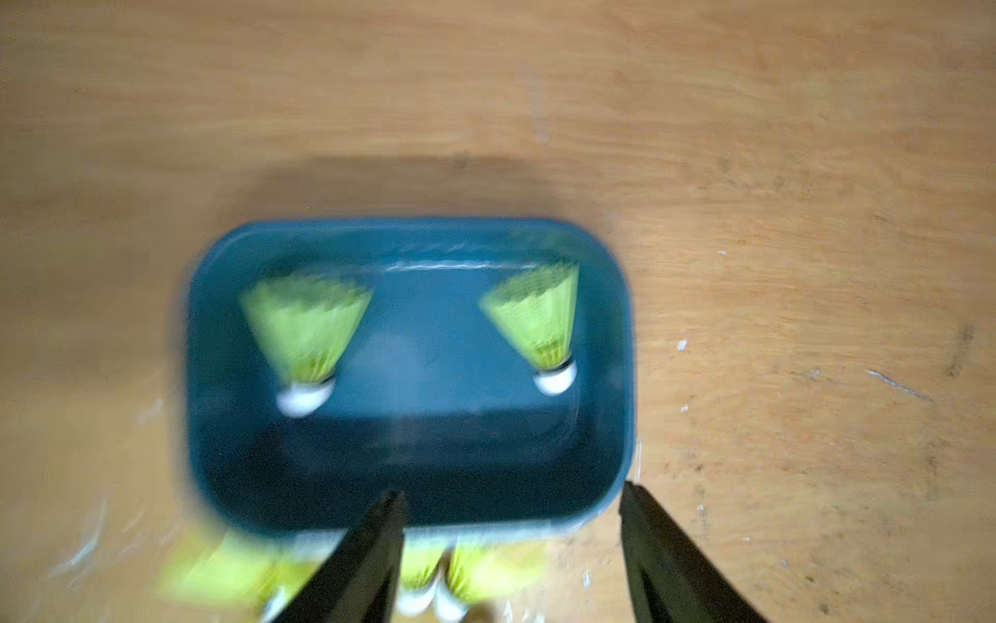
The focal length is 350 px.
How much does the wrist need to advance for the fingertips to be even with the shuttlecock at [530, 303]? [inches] 5.2 in
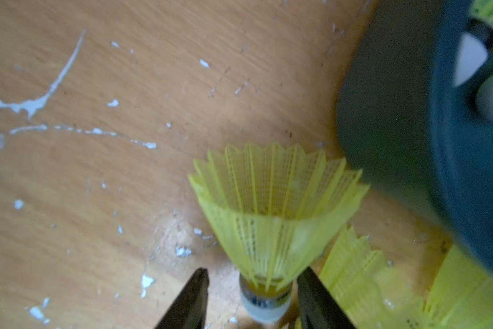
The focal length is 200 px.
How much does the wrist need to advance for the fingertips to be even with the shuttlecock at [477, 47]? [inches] 1.8 in
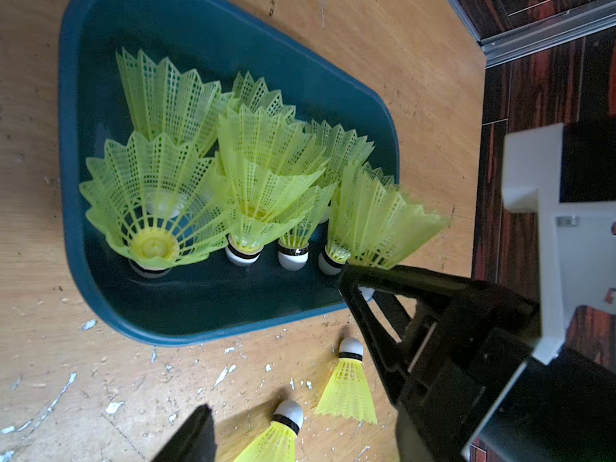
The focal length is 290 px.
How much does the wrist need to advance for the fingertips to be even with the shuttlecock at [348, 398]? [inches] 5.3 in
